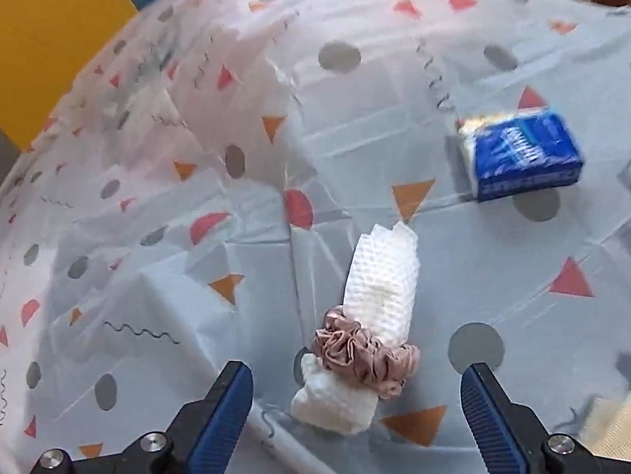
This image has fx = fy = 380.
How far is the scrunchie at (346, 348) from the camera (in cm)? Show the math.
True size ~ 4.8 cm
Edges: (318, 330), (408, 377)
Apparent size = sqrt((408 - 318)**2 + (377 - 330)**2) = 102 px
Distance from the camera = focal length * true size / apparent size = 380 * 4.8 / 102 = 17.9 cm
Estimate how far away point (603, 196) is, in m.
0.199
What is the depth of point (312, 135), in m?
0.221
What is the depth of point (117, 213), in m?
0.349
